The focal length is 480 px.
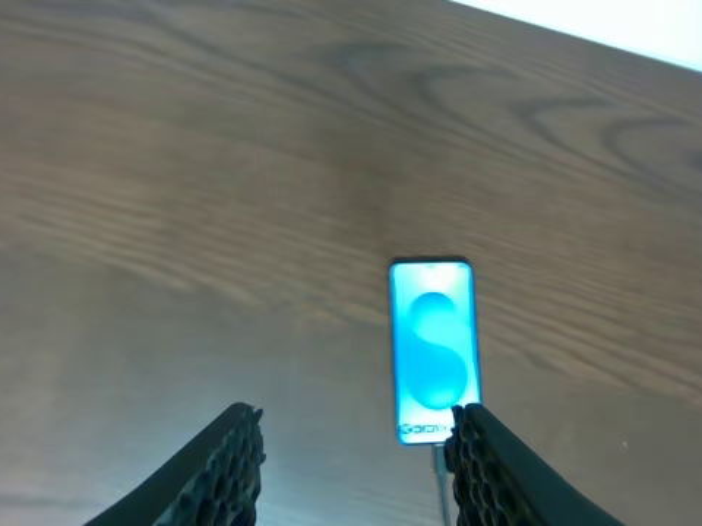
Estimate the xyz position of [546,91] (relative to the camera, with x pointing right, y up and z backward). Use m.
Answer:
(0.200, 0.176, -0.484)

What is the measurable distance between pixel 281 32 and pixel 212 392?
0.34m

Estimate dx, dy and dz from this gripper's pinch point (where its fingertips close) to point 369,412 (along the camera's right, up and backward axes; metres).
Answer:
(0.017, -0.095, -0.314)

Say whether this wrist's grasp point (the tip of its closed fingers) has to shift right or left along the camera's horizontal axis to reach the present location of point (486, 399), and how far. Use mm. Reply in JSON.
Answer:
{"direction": "right", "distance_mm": 121}

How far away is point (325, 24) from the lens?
0.47 m

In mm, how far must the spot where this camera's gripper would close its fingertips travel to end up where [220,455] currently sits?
29

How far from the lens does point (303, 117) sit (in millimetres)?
450

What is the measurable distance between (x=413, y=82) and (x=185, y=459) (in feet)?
1.50

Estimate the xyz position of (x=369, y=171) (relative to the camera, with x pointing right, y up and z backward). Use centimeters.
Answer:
(1.7, 8.6, -44.8)

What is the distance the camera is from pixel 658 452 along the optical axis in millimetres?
431

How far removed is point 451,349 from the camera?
0.42 m

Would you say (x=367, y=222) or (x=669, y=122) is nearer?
(x=367, y=222)

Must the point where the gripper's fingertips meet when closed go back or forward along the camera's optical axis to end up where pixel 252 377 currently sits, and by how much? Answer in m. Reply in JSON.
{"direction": "forward", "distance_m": 0.308}

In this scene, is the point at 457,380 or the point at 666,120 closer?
the point at 457,380

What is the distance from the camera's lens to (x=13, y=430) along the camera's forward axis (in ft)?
1.24

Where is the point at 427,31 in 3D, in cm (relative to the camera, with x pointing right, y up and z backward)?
(7.8, 23.5, -48.1)

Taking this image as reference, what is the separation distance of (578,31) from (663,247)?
0.790ft

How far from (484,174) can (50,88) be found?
0.41m

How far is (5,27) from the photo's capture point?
43.4cm

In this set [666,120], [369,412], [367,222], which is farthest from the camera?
[666,120]

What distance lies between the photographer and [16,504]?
0.37 meters

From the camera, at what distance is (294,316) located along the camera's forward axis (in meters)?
0.42

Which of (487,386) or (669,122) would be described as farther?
(669,122)

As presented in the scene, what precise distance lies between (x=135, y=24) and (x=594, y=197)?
0.48 meters

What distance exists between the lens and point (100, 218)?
0.41m

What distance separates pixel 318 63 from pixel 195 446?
44.7 centimetres

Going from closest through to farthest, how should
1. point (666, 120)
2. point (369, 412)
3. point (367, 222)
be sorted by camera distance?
point (369, 412), point (367, 222), point (666, 120)
